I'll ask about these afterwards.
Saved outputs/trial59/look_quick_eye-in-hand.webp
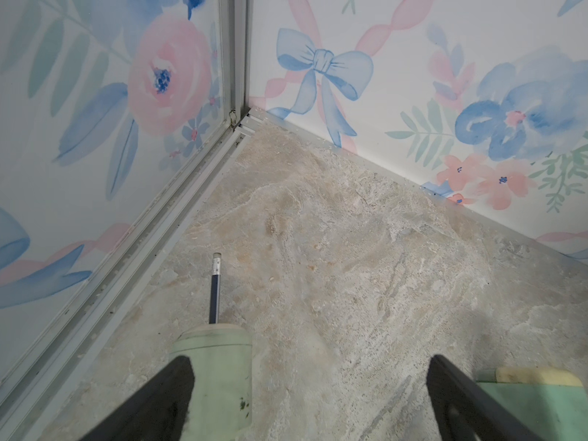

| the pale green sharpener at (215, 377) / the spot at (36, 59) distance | 8.8 in |
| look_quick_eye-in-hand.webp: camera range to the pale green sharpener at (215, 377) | 6.1 in |
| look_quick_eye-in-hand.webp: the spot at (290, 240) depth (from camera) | 12.3 in |
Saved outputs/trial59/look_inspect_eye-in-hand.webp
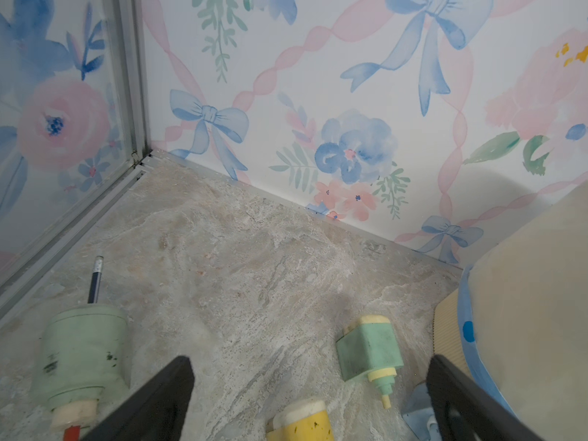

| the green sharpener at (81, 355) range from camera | 8.0 in |
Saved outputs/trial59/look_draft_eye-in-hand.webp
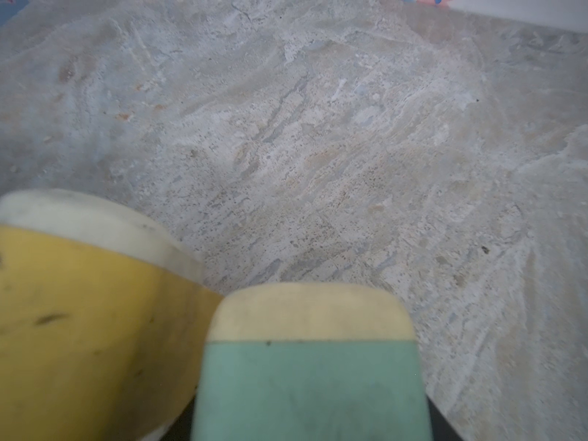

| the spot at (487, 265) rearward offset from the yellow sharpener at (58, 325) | 3.1 in |
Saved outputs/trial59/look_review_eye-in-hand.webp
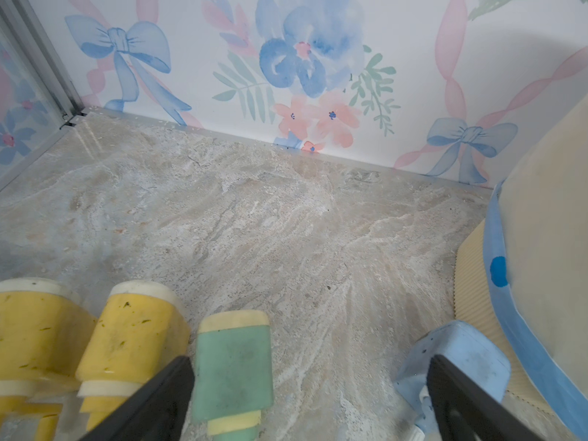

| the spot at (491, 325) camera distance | 9.0 in |
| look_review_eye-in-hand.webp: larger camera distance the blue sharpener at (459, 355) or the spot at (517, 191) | the spot at (517, 191) |
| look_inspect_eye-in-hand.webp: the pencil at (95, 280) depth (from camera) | 10.3 in |
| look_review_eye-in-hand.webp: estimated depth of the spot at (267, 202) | 14.3 in |
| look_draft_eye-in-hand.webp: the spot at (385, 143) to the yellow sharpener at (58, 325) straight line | 7.1 in |
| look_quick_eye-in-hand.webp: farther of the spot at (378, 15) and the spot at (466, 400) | the spot at (378, 15) |
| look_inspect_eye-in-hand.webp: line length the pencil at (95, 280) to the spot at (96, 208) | 7.3 in |
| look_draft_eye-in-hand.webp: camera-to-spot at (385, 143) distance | 6.8 in |
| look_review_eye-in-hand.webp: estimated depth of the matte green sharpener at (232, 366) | 6.7 in |
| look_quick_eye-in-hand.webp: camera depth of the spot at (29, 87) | 6.9 in |
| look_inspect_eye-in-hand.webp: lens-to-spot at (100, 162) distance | 17.7 in |
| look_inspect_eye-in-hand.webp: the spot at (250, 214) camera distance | 18.7 in |
